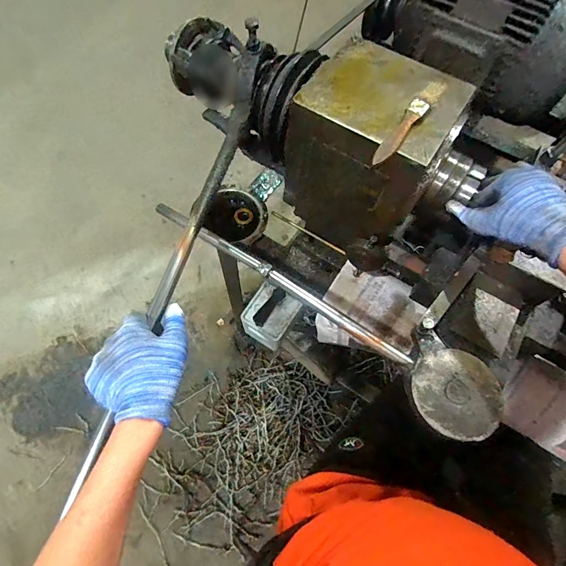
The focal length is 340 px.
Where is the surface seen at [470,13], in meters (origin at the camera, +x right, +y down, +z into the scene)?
(0.298, -0.429, 0.548)

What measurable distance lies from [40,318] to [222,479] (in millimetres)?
893

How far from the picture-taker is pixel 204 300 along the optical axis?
1394 millimetres

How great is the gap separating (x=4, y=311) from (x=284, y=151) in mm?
1441

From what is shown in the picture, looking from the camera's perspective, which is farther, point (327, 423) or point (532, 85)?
point (327, 423)

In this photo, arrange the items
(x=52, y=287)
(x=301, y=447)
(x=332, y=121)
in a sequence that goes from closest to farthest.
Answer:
(x=332, y=121) → (x=301, y=447) → (x=52, y=287)

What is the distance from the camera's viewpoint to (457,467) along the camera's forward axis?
52.6 cm

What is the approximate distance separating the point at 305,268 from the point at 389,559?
0.444 m

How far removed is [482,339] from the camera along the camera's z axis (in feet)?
1.420

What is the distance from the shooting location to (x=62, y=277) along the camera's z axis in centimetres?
142.5

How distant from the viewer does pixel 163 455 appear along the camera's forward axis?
112.9cm

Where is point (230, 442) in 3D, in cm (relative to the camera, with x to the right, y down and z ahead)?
(-17.3, 52.9, 114.3)

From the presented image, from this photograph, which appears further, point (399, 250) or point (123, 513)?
point (399, 250)

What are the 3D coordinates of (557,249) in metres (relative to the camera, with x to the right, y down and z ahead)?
(0.267, -0.033, 0.335)

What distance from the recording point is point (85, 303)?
133.6cm

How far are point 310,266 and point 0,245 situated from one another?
1.585 metres

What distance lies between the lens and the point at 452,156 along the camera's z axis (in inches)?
16.72

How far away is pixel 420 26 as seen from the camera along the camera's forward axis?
0.569 meters

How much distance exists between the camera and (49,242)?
1.535 m

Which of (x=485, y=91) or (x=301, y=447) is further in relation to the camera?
(x=301, y=447)

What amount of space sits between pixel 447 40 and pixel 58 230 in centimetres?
165.6

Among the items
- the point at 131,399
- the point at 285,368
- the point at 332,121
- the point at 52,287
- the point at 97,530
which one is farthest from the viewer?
the point at 52,287

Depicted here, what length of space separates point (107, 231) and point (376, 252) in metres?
1.429
